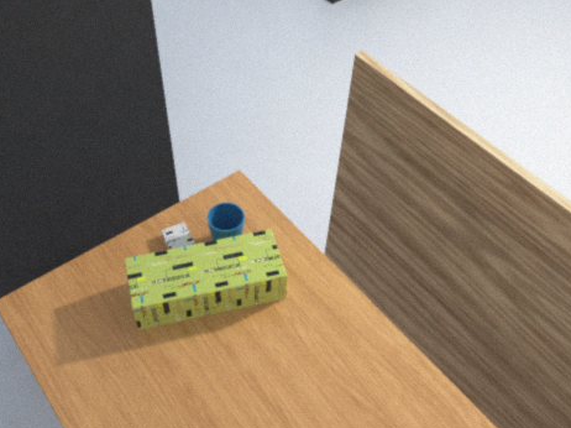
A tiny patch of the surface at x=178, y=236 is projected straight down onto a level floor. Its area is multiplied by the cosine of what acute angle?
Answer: 0 degrees
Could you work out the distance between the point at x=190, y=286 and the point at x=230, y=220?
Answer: 7 in
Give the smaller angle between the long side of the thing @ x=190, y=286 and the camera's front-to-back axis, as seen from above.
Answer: 71 degrees
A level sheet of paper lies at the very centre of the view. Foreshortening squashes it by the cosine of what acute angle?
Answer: 39 degrees
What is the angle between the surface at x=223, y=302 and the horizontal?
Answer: 90 degrees
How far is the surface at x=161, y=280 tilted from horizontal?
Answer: 0 degrees
